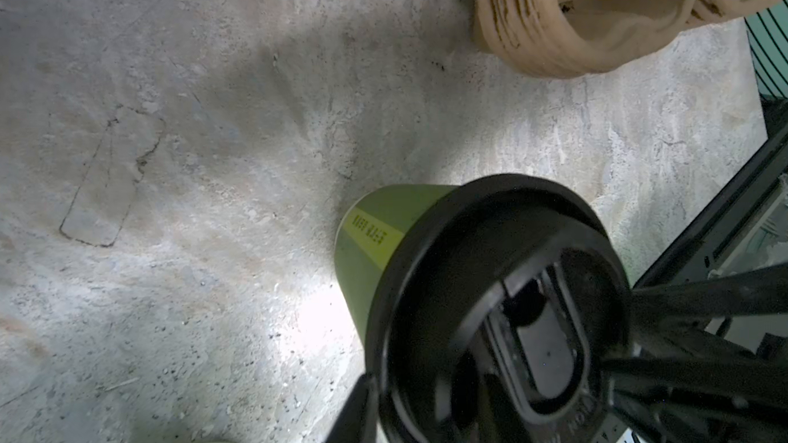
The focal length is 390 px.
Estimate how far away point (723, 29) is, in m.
0.333
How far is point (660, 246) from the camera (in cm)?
31.7
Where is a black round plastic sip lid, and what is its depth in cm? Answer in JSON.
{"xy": [503, 283], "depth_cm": 9.0}
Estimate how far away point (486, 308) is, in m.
0.089
